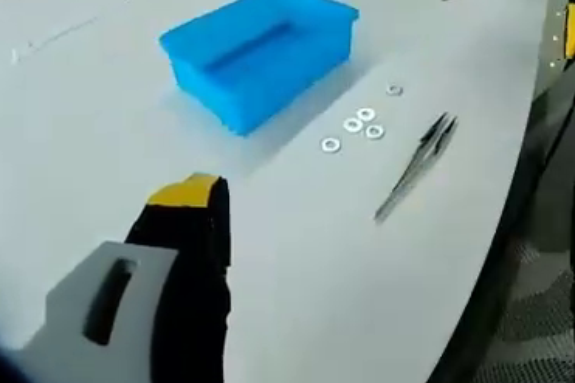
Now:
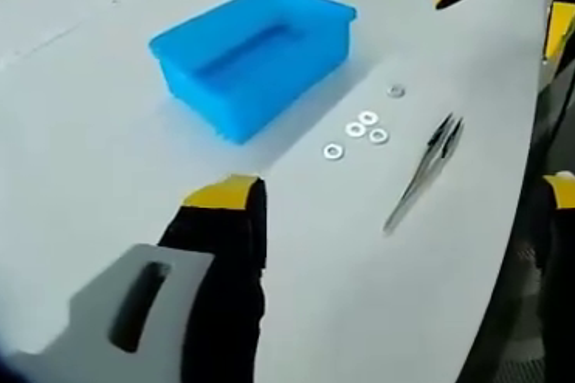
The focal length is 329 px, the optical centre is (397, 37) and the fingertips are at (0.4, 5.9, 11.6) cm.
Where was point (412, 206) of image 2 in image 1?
[403, 200]
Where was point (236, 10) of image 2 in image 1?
[243, 9]
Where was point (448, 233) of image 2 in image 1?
[436, 227]
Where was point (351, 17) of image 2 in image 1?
[353, 18]
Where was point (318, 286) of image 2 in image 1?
[308, 275]
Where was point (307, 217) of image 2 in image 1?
[302, 208]
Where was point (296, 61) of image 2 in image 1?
[300, 58]
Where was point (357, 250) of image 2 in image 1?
[347, 242]
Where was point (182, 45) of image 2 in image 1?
[190, 42]
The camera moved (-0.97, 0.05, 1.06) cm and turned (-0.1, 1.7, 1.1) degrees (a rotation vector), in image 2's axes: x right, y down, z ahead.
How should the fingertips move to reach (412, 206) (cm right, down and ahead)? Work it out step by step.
In image 1: (403, 200)
Lens distortion: significant, but it mostly cancels in the depth
With the camera's turn undone = (403, 200) rotated by (0.1, -1.7, -1.1) degrees = (396, 199)
Parallax in x = 396 - 412 = -16 px
Pixels from centre = 396 - 397 = -1 px
Depth = (focal length * move right - pixels from centre * move ahead) / parallax = (329 * (-0.97) - (-1) * 1.06) / (-16) = (-319.13 - (-1.06)) / (-16) = -318.07 / (-16) = 19.9 cm
Right of the camera ~ 1.0 cm
Down from the camera ~ 11.4 cm
From the fingertips = (right, down, depth) - fingertips = (1.0, 11.4, 19.9) - (0.4, 5.9, 11.6) = (0.6, 5.5, 8.3) cm
Is that point where the fingertips would close? no
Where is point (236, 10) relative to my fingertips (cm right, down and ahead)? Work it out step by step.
In image 1: (243, 9)
Lens distortion: too large to triangulate
Estimated depth ~ 30.2 cm
Right of the camera ~ -16.2 cm
Down from the camera ~ -2.7 cm
From the fingertips = (right, down, depth) - fingertips = (-16.2, -2.7, 30.2) - (0.4, 5.9, 11.6) = (-16.6, -8.6, 18.6) cm
Is that point where the fingertips would close? no
